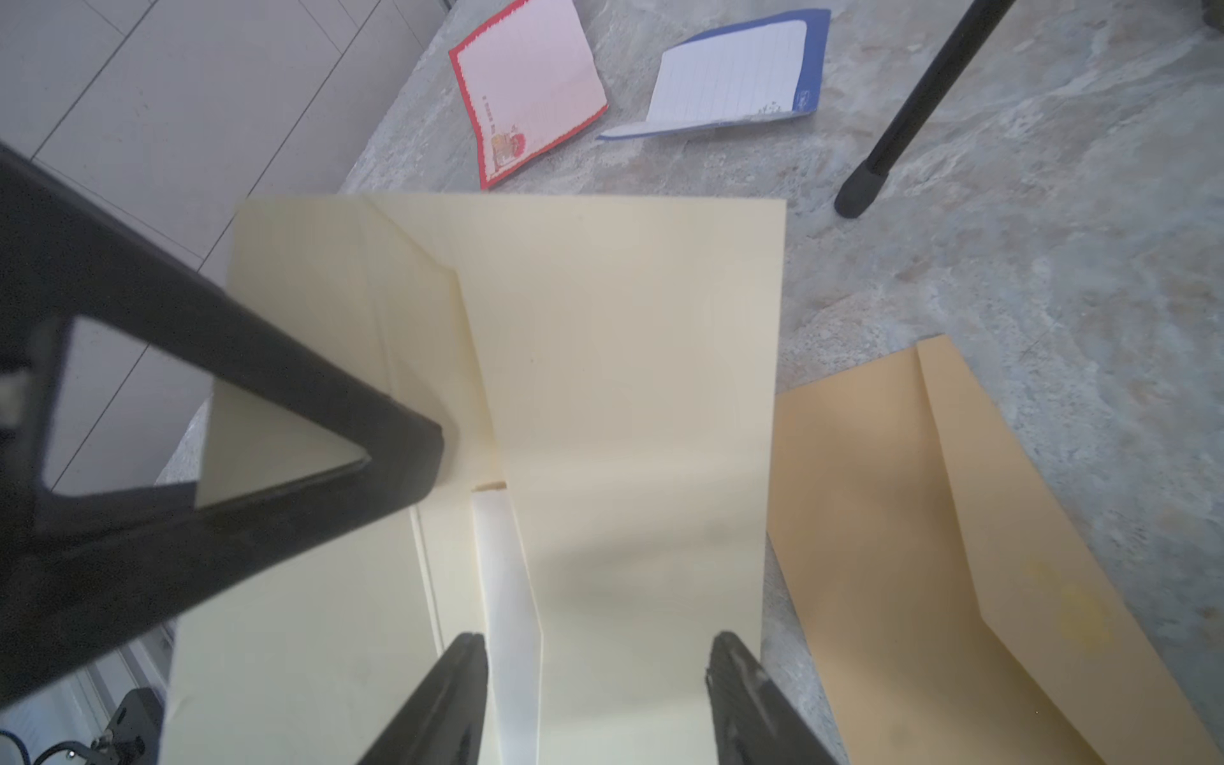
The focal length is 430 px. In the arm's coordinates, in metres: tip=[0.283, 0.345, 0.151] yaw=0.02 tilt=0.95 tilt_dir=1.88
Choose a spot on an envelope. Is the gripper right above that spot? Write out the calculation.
Envelope: at (983, 655)
Going straight down, the gripper lands at: (699, 634)
Offset right in the image ≈ 0.111 m
Offset up in the image ≈ -0.005 m
Image right, in the arm's axes = (cos(yaw), sin(yaw)) = (cos(0.02), sin(0.02)) = (1.000, 0.020)
Image up, in the arm's axes = (-sin(yaw), cos(yaw)) = (-0.020, 1.000)
Move = offset right × image right + offset up × image up = 0.111 × (1.000, 0.020) + (-0.005) × (-0.020, 1.000) = (0.111, -0.003) m
Goal = tip + move = (0.283, 0.345) + (0.111, -0.003) = (0.394, 0.342) m
Distance to move = √(0.111² + (-0.003)²) = 0.111 m
Lined up (within 0.02 m)? 0.111 ≥ 0.02, so no
